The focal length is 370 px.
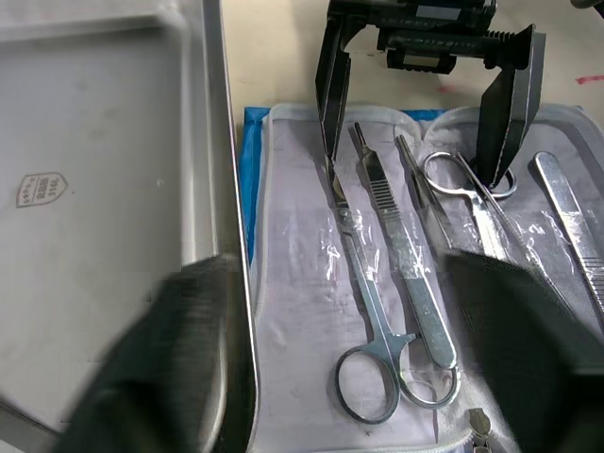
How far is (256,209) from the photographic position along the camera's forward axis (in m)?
0.173

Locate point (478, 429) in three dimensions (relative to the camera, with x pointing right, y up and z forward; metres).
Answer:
(0.059, -0.068, 0.124)

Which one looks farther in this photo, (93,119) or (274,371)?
(93,119)

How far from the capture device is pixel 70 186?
7.13 inches

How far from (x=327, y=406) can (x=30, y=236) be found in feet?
0.496

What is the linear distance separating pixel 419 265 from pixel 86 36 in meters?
0.255

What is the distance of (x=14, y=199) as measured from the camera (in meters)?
0.178

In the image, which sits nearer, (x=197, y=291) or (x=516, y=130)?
(x=197, y=291)

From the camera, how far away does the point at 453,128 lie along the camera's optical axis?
0.644 ft

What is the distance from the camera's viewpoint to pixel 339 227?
0.168 metres

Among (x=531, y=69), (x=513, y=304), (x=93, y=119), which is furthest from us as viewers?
(x=93, y=119)

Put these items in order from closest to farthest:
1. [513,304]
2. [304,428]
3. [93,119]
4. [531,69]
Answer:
[513,304]
[304,428]
[531,69]
[93,119]

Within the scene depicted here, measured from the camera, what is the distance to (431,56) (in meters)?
0.184

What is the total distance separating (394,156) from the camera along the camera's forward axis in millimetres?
189

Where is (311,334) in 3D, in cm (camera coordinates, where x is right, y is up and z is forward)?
(0.3, -4.2, 14.4)

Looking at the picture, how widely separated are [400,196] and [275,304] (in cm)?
7.8

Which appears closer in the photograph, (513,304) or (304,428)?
(513,304)

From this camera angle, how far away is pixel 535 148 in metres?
0.192

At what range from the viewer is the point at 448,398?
12.9 centimetres

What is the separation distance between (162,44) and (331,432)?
239 mm

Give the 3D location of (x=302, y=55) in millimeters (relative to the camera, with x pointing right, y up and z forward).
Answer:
(-1, 110, 234)

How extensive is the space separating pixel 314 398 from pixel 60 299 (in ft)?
0.365

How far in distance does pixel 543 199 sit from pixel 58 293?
0.224 m
